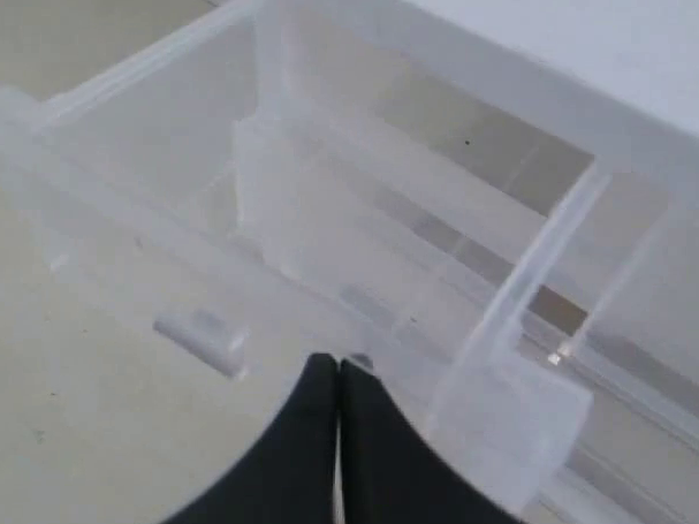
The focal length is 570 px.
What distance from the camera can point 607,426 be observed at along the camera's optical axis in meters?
0.336

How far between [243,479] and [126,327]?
0.319m

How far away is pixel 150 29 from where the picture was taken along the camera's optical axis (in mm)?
620

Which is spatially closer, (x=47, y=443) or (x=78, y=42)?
(x=47, y=443)

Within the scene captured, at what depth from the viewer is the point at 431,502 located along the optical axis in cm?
6.8

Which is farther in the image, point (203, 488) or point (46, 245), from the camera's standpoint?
point (46, 245)

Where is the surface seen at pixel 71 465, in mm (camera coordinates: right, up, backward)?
(-145, -107, -305)

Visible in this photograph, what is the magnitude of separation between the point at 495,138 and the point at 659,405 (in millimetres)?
259

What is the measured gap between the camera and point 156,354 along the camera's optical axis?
0.354 metres

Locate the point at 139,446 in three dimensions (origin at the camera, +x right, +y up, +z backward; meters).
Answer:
(-0.114, -0.100, -0.315)

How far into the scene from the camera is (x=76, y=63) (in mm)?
561

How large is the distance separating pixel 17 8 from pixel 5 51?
9.4 centimetres

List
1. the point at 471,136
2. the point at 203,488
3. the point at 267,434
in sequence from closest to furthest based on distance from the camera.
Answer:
1. the point at 267,434
2. the point at 203,488
3. the point at 471,136

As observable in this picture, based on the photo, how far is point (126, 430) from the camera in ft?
1.051

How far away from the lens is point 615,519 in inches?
11.88

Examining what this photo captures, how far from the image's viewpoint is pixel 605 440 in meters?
0.329

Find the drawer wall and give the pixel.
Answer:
(124, 253)

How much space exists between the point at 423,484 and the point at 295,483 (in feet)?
0.052
